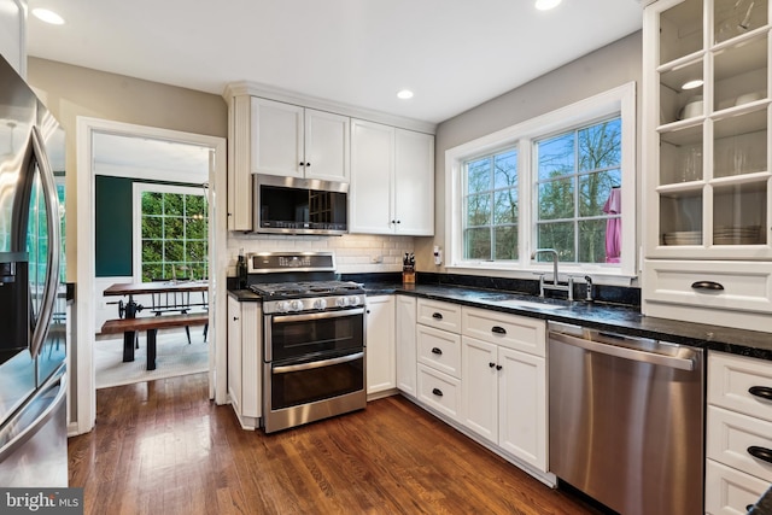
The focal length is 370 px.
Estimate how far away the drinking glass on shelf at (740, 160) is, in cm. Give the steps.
Endpoints: (741, 148), (739, 174)
Physical size ≈ 11.1 cm
Apparent size = √((741 - 739)² + (174 - 148)²) = 26 px
Distance from the camera = focal length · physical size / apparent size = 370 · 11.1 / 26 = 158.0 cm
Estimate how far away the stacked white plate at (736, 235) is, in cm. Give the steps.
Endpoints: (713, 235), (764, 235)
Physical size ≈ 21.7 cm
Apparent size = 764 - 713 = 51 px
Distance from the camera = focal length · physical size / apparent size = 370 · 21.7 / 51 = 157.4 cm
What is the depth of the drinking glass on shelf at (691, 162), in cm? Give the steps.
Endpoints: (691, 147), (691, 181)
Physical size ≈ 15.8 cm
Apparent size = 181 - 147 = 34 px
Distance from the camera = focal length · physical size / apparent size = 370 · 15.8 / 34 = 171.9 cm
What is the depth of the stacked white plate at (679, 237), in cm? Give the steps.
Endpoints: (661, 238), (702, 237)
Physical size ≈ 19.1 cm
Apparent size = √((702 - 661)² + (238 - 237)²) = 41 px
Distance from the camera = focal length · physical size / apparent size = 370 · 19.1 / 41 = 172.4 cm
